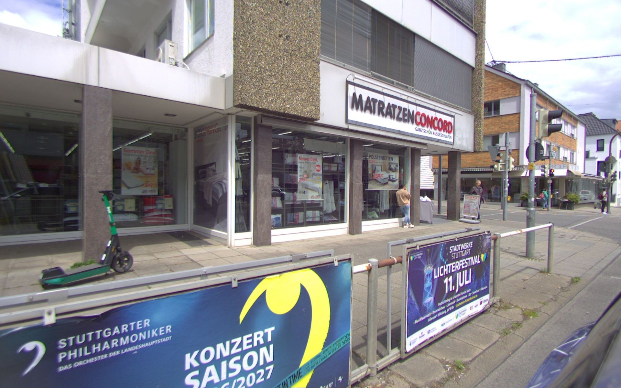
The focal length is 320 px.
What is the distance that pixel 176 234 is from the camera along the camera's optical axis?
326 inches

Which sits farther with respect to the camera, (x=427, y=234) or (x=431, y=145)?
(x=431, y=145)

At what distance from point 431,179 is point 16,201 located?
39.6 metres

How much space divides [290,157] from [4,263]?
6296 mm

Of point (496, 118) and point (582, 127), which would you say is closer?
point (496, 118)

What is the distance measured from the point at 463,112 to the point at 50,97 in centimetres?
1330

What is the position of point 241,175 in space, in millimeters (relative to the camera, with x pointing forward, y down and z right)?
(7596, -339, -1534)

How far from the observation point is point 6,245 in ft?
21.2

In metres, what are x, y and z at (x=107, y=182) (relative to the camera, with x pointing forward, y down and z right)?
(5.40, -0.12, -3.34)

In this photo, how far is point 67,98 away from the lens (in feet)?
20.2

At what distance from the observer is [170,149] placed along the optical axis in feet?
30.5

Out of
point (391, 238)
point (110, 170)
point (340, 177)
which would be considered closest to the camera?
point (110, 170)

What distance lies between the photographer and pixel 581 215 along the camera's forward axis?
1786 centimetres

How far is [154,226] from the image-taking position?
27.3 ft

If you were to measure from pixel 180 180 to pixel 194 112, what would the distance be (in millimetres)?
2395

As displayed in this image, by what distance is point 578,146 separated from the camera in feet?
121

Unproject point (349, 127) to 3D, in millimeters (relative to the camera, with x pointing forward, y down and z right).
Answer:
(8726, -1651, 1166)

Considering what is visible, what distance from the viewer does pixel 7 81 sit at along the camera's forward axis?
5165 millimetres

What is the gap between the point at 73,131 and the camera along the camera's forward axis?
14.1m

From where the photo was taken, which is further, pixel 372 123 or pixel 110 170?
pixel 372 123

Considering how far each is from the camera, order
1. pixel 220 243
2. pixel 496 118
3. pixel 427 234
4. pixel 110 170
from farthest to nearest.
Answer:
pixel 496 118 → pixel 427 234 → pixel 220 243 → pixel 110 170

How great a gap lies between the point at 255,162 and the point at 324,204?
3.27 meters

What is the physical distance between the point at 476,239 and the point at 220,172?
23.0ft
